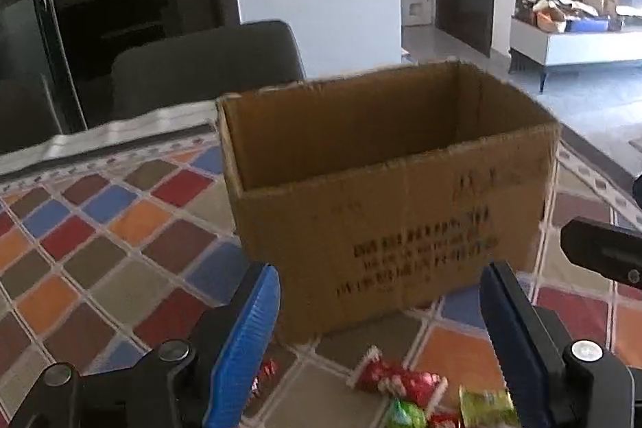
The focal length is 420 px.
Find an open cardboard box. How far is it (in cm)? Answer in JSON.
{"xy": [391, 204], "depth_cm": 26.0}
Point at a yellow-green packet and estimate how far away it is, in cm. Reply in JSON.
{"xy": [485, 406], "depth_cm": 24.6}
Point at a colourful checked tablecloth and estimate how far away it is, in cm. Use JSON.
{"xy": [62, 265], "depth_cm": 36.8}
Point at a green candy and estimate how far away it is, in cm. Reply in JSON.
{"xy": [407, 420], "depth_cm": 23.2}
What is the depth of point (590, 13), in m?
2.308
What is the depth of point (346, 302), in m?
0.298
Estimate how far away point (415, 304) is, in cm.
33.3
